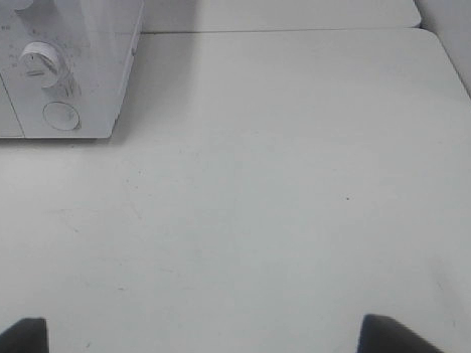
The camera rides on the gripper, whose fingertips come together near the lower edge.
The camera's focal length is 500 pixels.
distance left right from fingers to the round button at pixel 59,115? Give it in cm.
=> 13.4 cm left.
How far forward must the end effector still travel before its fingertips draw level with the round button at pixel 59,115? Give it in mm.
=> About 415 mm along the axis.
